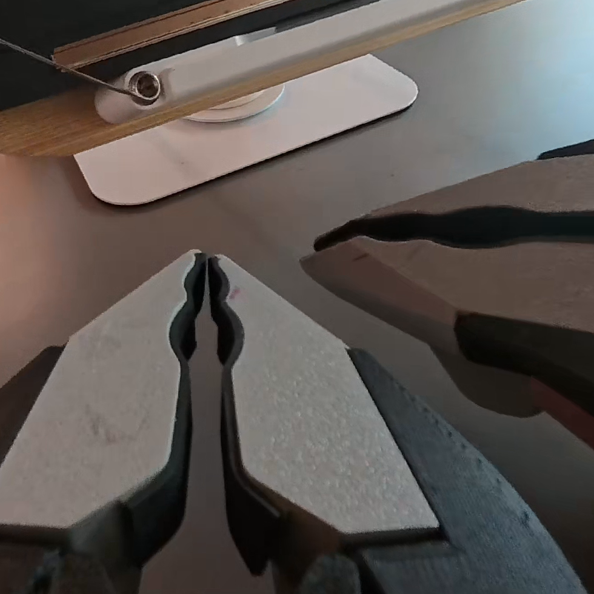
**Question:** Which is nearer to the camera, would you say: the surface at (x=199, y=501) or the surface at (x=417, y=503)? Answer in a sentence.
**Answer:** Of the surface at (x=199, y=501) and the surface at (x=417, y=503), the lower depth value goes to the surface at (x=417, y=503).

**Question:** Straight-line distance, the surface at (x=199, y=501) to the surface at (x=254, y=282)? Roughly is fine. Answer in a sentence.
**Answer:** Measured point to point, the surface at (x=199, y=501) and the surface at (x=254, y=282) are 4 inches apart.

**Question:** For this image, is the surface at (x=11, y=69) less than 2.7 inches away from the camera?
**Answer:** no

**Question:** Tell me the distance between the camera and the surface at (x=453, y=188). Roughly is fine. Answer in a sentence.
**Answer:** The distance between the lens and the surface at (x=453, y=188) is 6 inches.

